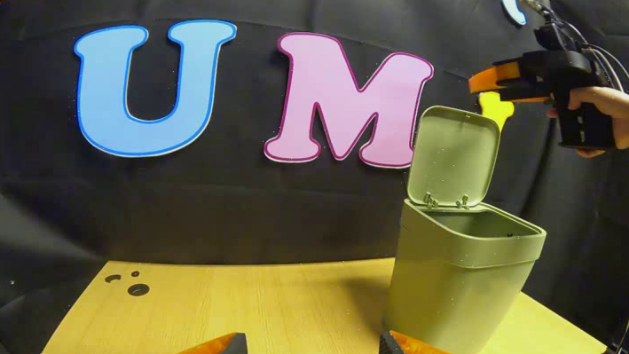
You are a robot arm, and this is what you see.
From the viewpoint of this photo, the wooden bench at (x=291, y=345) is forty-one centimetres away.
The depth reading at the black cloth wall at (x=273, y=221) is sixty-three centimetres.
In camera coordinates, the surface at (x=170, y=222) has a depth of fifty-seven centimetres.
